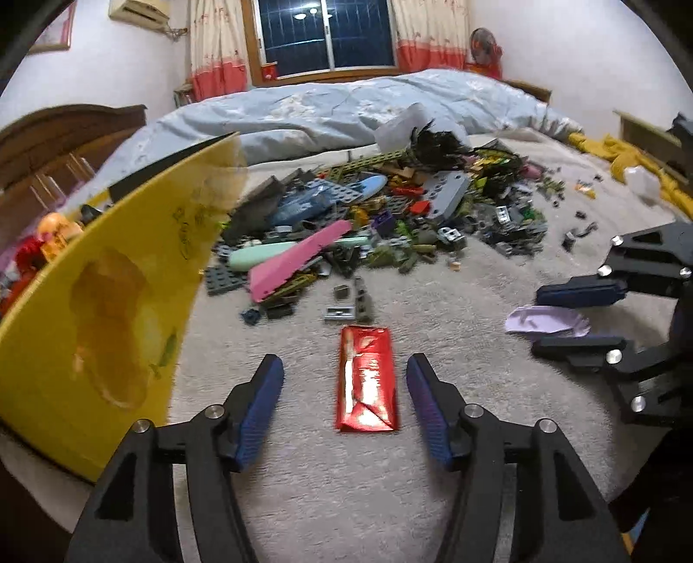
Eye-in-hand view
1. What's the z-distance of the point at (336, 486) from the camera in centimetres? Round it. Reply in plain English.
8 centimetres.
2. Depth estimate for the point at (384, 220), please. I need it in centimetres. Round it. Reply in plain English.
Maybe 19 centimetres.
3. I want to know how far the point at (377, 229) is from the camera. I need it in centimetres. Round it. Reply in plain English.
Roughly 19 centimetres from the viewpoint.
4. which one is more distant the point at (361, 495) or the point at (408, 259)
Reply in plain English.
My answer is the point at (408, 259).
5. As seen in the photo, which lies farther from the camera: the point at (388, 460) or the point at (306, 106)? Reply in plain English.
That would be the point at (306, 106).
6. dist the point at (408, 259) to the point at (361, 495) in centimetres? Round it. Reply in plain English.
13 centimetres
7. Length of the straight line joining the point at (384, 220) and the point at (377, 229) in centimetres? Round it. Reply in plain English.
Just about 1 centimetre.
